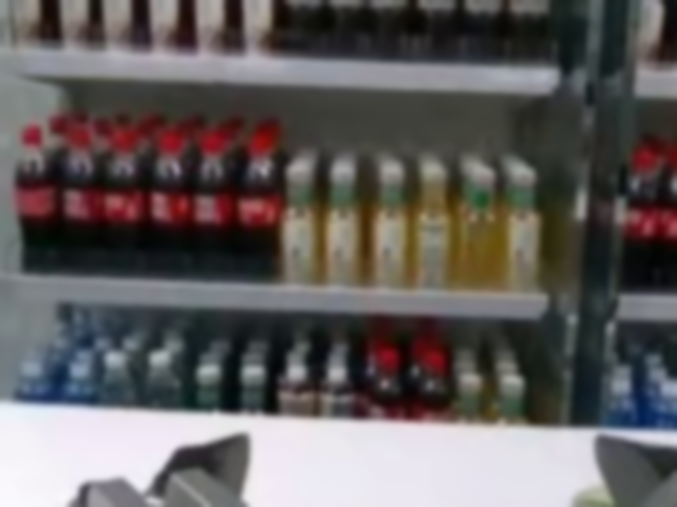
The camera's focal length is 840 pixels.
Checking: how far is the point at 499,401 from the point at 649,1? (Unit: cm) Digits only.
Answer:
68
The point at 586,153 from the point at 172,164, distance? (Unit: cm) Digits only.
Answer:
63
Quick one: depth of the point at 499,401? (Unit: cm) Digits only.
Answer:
137
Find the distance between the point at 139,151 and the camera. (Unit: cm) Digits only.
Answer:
134
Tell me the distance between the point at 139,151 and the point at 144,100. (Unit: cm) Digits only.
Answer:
30
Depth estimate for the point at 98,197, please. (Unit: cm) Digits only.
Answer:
134
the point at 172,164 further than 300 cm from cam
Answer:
no
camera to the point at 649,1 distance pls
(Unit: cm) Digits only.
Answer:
128
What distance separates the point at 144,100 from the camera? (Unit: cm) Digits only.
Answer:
161
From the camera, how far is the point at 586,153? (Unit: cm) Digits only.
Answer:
120
